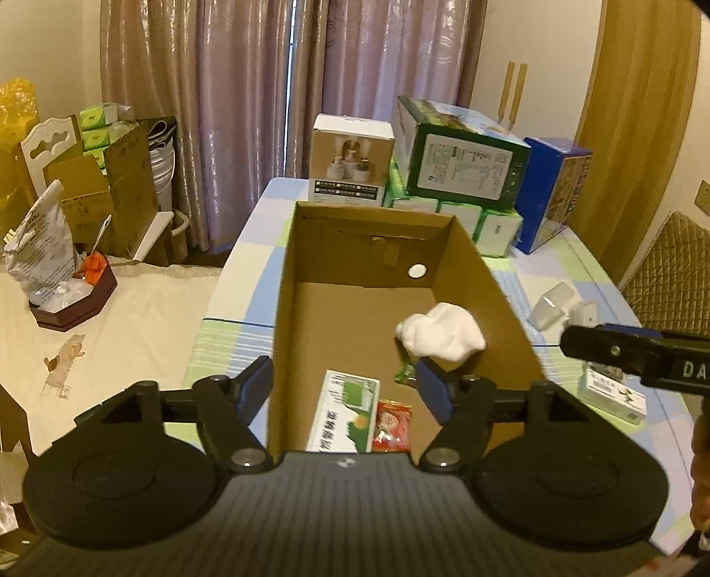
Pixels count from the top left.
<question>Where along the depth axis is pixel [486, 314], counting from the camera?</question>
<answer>33.3 centimeters</answer>
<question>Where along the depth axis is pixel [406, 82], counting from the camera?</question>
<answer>128.0 centimeters</answer>
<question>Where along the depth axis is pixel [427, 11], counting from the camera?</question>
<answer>107.8 centimeters</answer>
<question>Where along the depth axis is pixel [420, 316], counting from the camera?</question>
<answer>37.7 centimeters</answer>
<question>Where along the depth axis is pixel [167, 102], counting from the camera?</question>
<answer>126.6 centimeters</answer>
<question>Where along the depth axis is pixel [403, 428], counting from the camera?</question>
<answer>30.8 centimeters</answer>
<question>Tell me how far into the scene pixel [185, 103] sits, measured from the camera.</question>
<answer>123.1 centimeters</answer>
